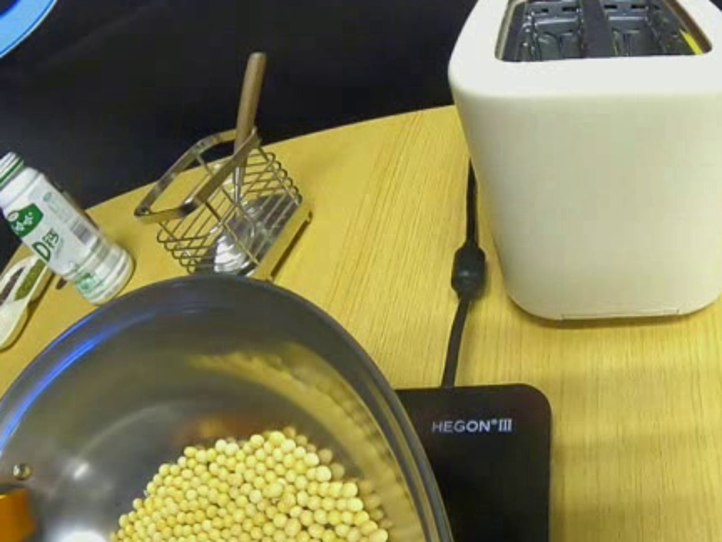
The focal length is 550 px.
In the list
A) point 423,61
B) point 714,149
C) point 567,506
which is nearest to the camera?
point 714,149

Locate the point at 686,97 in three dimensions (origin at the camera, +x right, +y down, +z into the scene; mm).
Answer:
(101, -73, 151)

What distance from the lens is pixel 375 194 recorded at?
445 mm

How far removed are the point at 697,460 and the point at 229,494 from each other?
208 mm

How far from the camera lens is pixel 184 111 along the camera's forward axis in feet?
2.33

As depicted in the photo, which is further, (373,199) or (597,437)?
(373,199)

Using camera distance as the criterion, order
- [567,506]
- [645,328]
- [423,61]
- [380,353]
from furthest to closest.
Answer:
[423,61], [380,353], [645,328], [567,506]

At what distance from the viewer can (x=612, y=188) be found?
191 millimetres

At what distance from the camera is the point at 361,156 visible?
505 mm

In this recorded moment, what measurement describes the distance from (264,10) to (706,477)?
2.207 feet

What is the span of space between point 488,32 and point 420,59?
423 millimetres

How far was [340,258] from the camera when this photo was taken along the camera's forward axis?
40.0 centimetres

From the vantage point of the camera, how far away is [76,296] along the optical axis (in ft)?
1.86

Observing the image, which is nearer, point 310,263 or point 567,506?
point 567,506

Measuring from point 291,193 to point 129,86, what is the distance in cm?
44.2

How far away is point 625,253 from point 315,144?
0.41 m

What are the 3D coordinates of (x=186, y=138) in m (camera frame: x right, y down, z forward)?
(-0.267, -0.227, 0.751)

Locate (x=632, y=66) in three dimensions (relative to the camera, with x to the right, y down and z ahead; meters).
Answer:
(0.084, -0.085, 0.157)

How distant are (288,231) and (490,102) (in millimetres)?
268

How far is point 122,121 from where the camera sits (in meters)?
0.73

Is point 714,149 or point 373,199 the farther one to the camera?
point 373,199

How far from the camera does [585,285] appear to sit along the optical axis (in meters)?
0.24

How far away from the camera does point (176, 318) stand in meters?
0.22
